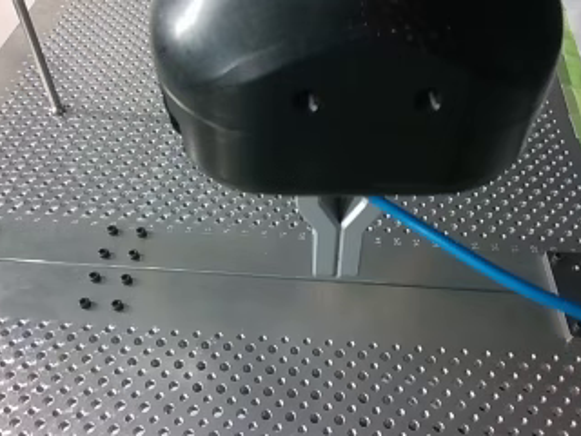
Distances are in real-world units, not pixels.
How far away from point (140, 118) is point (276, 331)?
35.4cm

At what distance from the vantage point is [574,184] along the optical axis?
2.083 feet

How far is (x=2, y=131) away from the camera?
0.684 meters

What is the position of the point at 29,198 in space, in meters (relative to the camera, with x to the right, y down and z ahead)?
(-0.284, -0.021, 0.607)

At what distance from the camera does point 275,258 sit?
1.826ft

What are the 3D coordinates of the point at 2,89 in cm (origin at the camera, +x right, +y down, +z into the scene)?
(-38.0, -16.9, 74.0)

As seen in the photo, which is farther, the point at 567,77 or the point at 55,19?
the point at 55,19

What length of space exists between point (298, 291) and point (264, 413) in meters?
0.123

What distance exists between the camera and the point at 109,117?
706mm

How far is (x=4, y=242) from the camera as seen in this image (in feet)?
1.855

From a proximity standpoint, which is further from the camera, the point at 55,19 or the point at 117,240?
the point at 55,19

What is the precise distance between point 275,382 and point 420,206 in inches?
10.28

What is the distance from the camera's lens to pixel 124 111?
28.10 inches

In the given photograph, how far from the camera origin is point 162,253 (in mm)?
559

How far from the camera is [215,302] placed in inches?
20.50

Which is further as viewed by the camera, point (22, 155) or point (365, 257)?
point (22, 155)

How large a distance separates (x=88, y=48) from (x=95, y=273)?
418 millimetres
